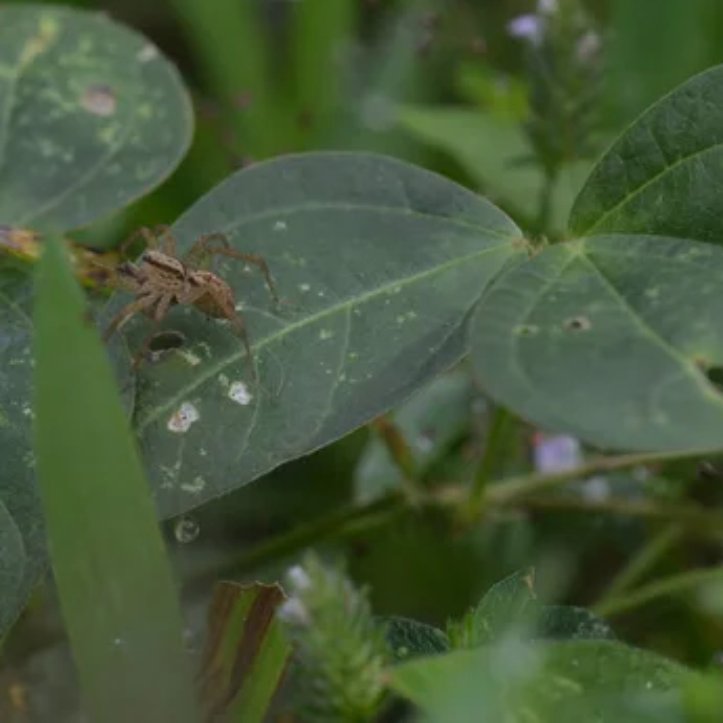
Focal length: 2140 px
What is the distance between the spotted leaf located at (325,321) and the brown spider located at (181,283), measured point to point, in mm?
19 millimeters

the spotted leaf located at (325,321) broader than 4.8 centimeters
no

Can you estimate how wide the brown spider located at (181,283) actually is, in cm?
1.8 centimeters

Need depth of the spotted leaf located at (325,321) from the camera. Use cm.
25.9 centimeters

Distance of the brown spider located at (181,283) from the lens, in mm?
264 millimeters

